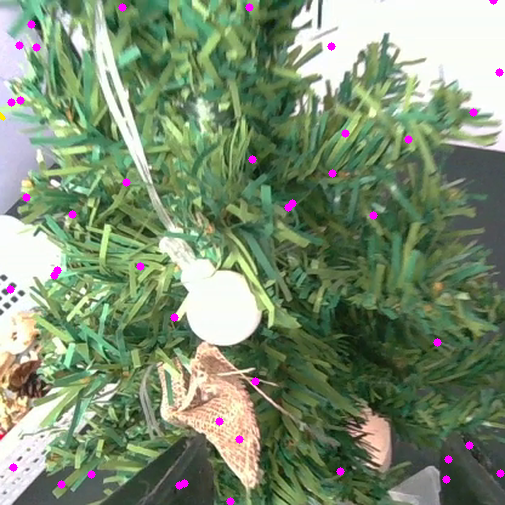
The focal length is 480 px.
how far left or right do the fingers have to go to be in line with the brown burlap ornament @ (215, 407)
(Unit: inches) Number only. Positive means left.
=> 1.2
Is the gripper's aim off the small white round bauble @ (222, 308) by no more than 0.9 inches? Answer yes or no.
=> No
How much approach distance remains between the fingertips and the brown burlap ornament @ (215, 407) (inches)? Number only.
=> 1.1
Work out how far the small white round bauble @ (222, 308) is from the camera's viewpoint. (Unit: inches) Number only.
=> 3.7
